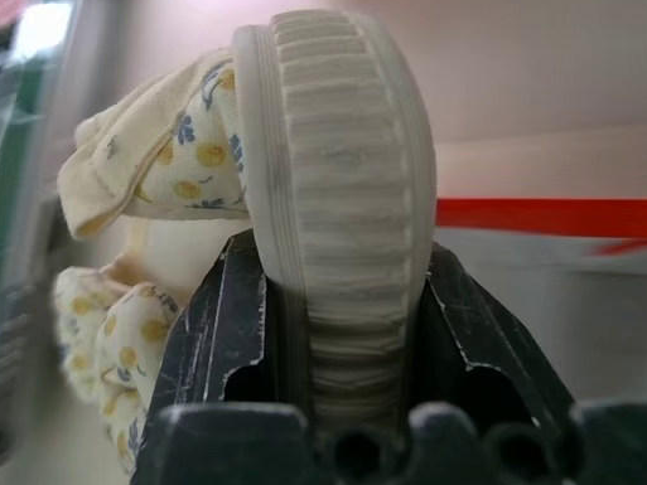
What depth would a depth sensor at the camera report for the surface at x=386, y=82? (Unit: inches) Leave out the unit.
Answer: 2.7
Distance of the surface at x=204, y=475 from the lens? (Unit: inches) Leave out the unit.
Answer: 2.1
How far off is the surface at x=386, y=82 from the ribbed sole at x=336, y=213? (Unit: inches) Leave out the unit.
Answer: 0.8
Using depth, how far is the surface at x=529, y=348 from the surface at x=477, y=333? (Unit: inches) Leave out the unit.
Answer: 0.3
So how far is the surface at x=367, y=98 from the surface at x=204, y=475? (Unit: inches) Leave out the unit.
Answer: 2.0
Need depth of the surface at x=367, y=98 from the camera. (Unit: inches) Leave out the unit.
Answer: 2.7
